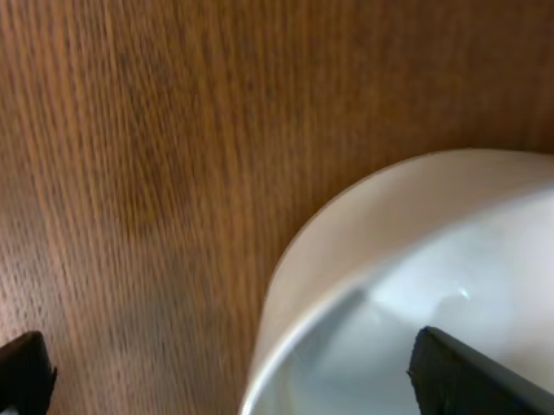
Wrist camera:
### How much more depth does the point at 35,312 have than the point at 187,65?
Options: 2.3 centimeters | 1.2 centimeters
2.3 centimeters

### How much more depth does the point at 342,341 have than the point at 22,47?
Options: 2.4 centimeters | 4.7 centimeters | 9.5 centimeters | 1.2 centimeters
4.7 centimeters

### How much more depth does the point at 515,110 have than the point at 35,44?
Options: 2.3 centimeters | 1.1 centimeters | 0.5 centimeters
2.3 centimeters

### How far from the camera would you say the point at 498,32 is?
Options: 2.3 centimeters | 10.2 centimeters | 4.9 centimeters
10.2 centimeters

